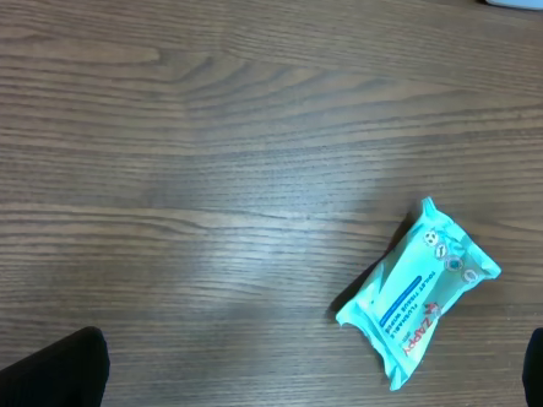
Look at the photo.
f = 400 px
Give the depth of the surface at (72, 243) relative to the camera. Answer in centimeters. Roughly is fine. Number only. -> 28
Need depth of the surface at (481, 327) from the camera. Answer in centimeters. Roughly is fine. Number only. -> 32
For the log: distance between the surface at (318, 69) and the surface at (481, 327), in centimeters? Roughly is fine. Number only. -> 26
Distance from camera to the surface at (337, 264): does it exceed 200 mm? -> yes
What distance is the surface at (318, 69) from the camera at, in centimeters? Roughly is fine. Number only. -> 33
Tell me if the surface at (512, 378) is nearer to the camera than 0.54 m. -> yes
